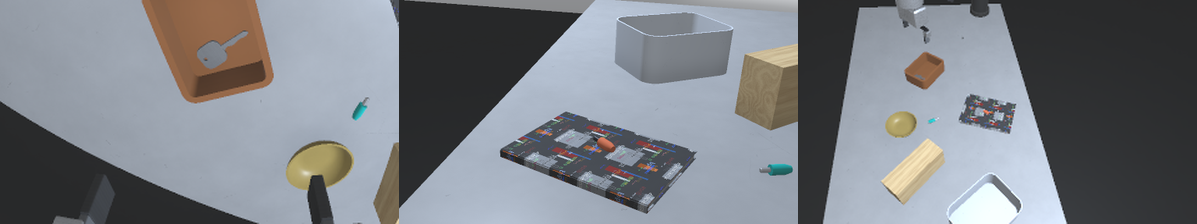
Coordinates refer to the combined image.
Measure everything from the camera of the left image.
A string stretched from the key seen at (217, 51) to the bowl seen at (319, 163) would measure 8.9 inches.
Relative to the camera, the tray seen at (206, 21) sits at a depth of 11.0 inches.
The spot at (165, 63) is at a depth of 12.4 inches.
